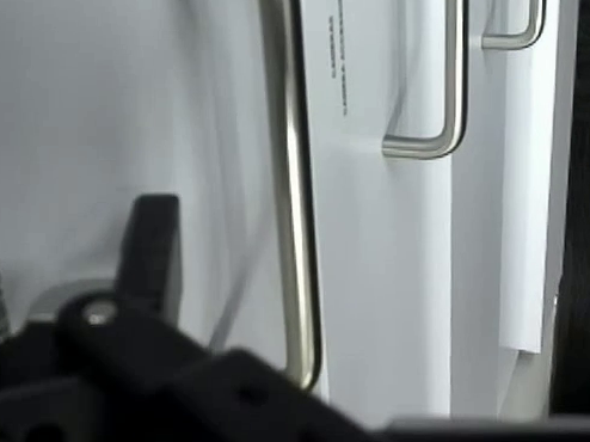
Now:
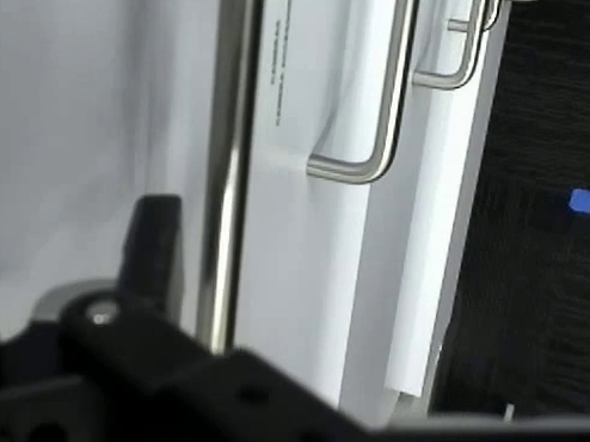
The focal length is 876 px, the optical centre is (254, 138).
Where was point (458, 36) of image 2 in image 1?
out of view
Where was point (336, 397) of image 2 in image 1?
[446, 363]
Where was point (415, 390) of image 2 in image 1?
[533, 346]
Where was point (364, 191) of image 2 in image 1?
[445, 162]
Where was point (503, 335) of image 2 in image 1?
out of view
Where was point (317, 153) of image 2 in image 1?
[390, 133]
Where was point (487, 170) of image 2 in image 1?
[581, 117]
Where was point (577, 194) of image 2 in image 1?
out of view
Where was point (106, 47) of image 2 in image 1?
[166, 75]
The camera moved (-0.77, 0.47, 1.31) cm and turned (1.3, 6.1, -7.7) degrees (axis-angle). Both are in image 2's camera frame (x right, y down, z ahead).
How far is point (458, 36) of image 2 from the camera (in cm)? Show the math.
Match in image 1: out of view, so can't triangulate
Depth: about 50.4 cm
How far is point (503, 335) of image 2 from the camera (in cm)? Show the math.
Match in image 1: out of view, so can't triangulate
Depth: about 97.2 cm
